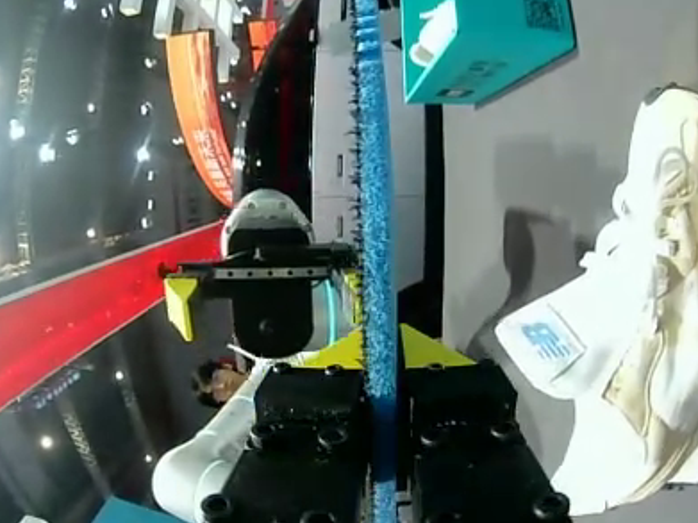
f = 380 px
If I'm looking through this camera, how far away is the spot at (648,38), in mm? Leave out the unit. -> 189
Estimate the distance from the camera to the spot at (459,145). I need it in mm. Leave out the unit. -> 780
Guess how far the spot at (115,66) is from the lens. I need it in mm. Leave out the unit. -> 4767
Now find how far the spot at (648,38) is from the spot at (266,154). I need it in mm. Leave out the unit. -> 2636
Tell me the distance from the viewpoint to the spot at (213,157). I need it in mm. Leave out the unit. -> 6025
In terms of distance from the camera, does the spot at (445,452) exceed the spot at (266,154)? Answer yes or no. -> No
